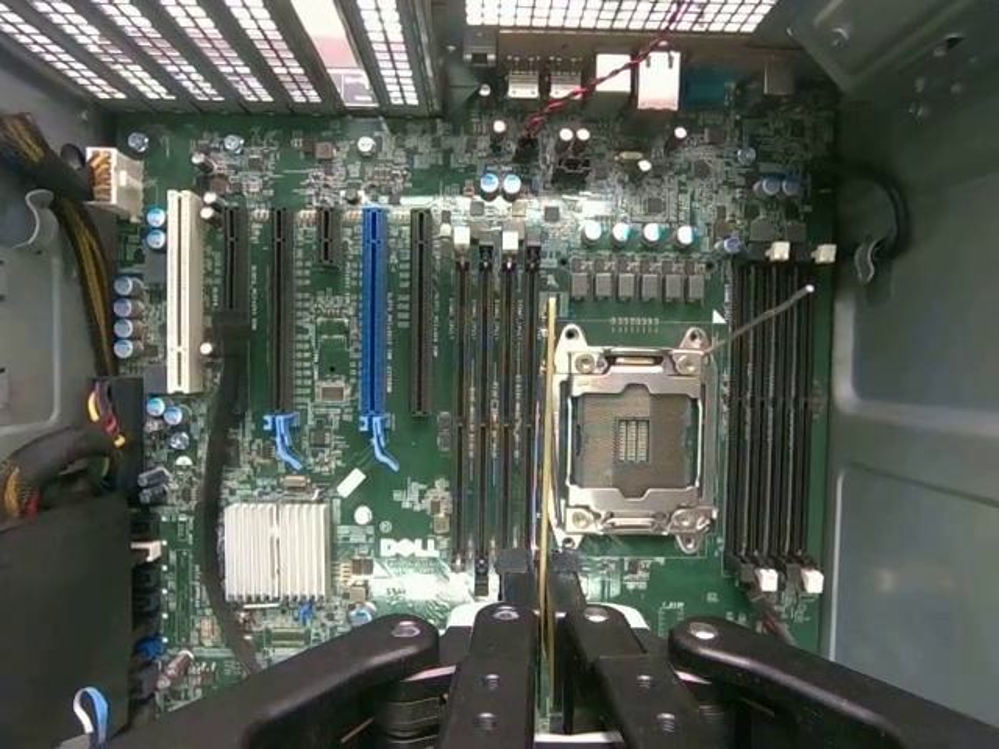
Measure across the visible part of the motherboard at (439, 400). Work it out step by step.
Real size ≈ 30.3 cm
Edge pixels: (148, 412), (826, 386)
Size in pixels = √((826 − 148)² + (412 − 386)²) = 678 px
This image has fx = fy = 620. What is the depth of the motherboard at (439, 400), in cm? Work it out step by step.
Depth = focal length × real size / size in pixels = 620 × 30.3 / 678 = 27.7 cm
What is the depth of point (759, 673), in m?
0.09
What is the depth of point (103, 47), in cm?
21.4
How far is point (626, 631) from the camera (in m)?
0.11
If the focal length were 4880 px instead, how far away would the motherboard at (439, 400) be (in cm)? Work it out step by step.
Depth = focal length × real size / size in pixels = 4880 × 30.3 / 678 = 218.1 cm
